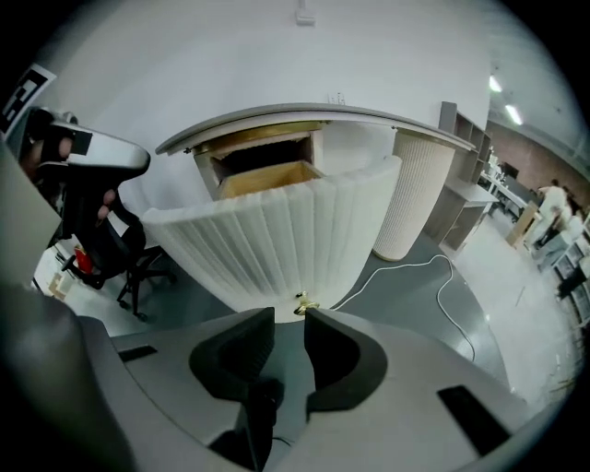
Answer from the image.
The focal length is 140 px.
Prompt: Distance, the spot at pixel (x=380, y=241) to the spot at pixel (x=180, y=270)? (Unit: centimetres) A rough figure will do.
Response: About 142 centimetres apart.

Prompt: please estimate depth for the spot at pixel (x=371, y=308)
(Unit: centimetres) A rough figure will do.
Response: About 61 centimetres from the camera.

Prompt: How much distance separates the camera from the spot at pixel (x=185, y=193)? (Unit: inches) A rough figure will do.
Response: It's 30 inches away.

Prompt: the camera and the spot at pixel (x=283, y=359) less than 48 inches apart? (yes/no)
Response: yes

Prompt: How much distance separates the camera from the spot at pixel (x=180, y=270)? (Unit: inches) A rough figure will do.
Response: That's 36 inches.

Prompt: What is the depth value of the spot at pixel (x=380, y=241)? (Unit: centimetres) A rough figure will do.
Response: Roughly 73 centimetres from the viewpoint.

